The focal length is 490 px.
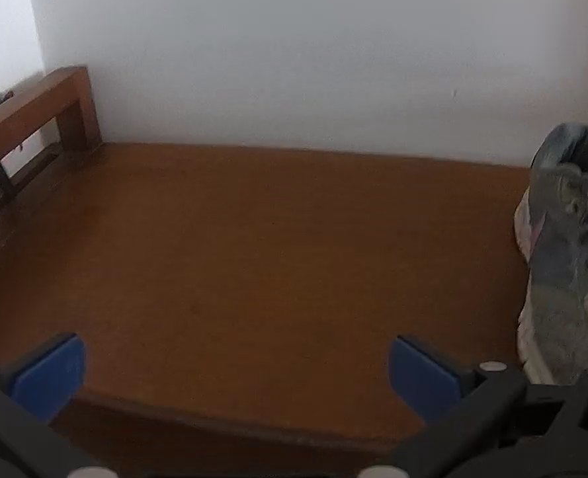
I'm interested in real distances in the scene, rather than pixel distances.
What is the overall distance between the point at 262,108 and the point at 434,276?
0.256 meters

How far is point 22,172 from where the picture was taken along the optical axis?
447 mm

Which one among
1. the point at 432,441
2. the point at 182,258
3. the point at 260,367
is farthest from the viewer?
the point at 182,258

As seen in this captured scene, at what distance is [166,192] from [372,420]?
0.886ft

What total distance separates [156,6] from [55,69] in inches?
5.66

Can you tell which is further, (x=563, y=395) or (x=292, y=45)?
(x=292, y=45)

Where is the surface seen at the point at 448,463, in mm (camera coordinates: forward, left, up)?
(68, -24, -34)

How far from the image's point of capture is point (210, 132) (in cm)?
51.2

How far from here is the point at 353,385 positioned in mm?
264

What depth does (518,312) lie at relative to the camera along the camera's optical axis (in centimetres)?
30.4

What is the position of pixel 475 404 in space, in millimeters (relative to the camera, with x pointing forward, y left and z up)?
(85, -34, -31)

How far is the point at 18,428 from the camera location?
0.227ft

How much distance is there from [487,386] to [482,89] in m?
0.424

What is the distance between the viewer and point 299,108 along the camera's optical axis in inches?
19.09

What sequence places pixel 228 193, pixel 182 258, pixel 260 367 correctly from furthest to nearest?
pixel 228 193
pixel 182 258
pixel 260 367

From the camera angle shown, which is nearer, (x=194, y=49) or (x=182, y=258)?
(x=182, y=258)

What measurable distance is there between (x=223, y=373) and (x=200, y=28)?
1.099ft

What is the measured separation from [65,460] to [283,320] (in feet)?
0.801

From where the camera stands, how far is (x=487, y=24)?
411mm

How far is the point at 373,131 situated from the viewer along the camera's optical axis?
48.9 centimetres

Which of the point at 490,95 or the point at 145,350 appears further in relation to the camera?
the point at 490,95

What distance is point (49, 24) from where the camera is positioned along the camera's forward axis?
452mm

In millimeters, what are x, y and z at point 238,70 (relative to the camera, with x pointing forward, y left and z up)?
(469, 53, 167)
